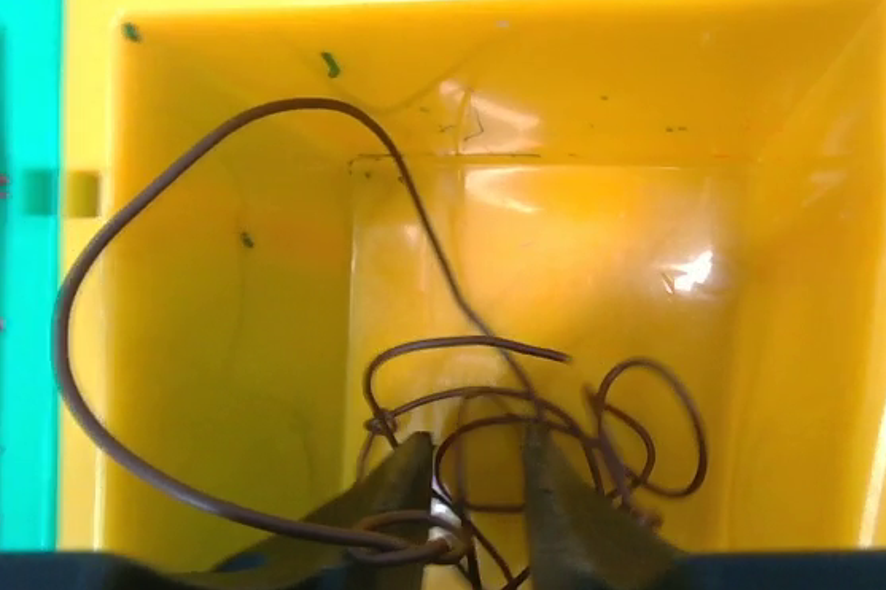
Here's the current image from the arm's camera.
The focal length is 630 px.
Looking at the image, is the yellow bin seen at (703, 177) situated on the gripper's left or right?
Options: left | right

right

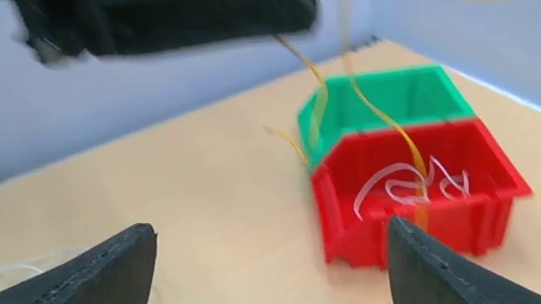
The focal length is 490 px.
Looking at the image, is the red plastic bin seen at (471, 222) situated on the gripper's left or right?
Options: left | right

right

